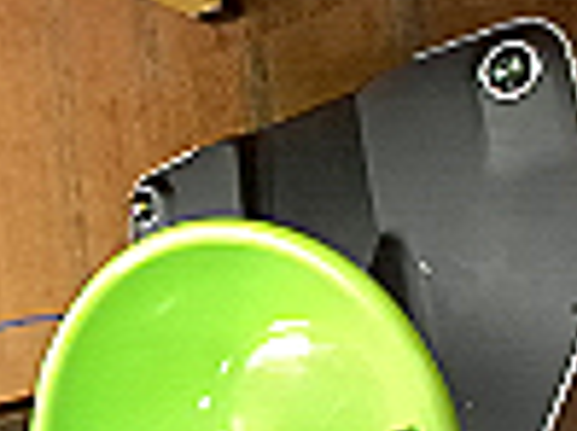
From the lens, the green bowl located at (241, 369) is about 16.4cm away.
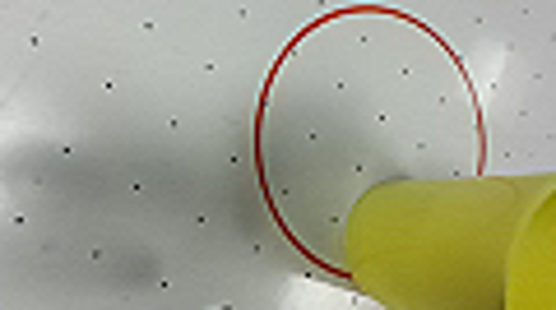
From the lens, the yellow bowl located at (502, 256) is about 10.0cm away.
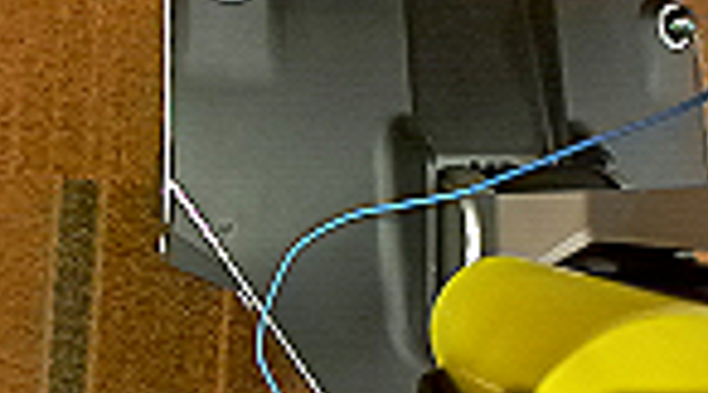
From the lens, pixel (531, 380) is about 10.4cm away.
